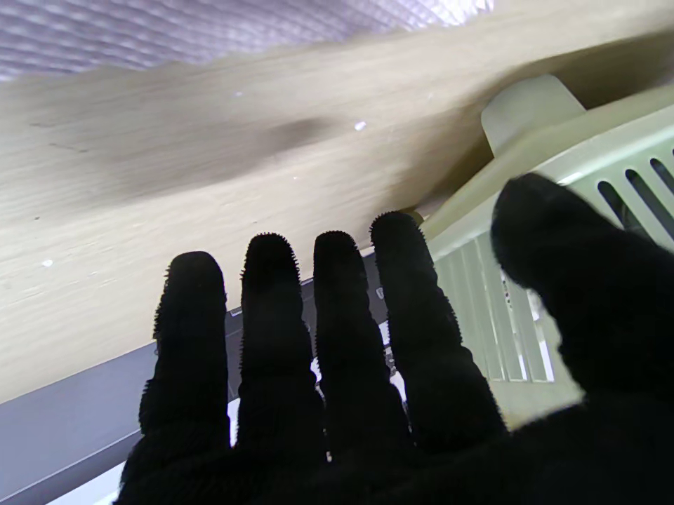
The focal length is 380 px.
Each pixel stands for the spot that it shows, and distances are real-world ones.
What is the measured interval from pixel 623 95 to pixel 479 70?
26.7 centimetres

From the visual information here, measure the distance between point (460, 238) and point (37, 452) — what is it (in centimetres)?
62.2

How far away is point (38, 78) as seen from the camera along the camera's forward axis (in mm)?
92

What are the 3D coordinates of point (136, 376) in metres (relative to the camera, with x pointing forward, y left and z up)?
(0.575, 0.297, -0.185)

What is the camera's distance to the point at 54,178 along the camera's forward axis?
0.127 meters

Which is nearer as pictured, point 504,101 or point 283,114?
point 283,114

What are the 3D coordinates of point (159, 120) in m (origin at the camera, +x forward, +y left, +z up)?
(0.123, 0.057, 0.042)

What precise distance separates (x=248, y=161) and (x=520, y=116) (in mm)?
157

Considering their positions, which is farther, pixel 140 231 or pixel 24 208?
pixel 140 231

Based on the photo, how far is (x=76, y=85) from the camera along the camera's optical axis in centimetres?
9.9

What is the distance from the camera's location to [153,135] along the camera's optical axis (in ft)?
0.422

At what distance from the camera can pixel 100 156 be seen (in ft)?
0.416

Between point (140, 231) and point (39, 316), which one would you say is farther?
point (39, 316)

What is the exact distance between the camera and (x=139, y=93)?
11.0 centimetres

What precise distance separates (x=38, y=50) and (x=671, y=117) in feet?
0.897

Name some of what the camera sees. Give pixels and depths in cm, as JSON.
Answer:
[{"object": "basket", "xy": [658, 174], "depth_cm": 19.9}]

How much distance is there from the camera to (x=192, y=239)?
223 millimetres

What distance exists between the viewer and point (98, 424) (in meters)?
0.548
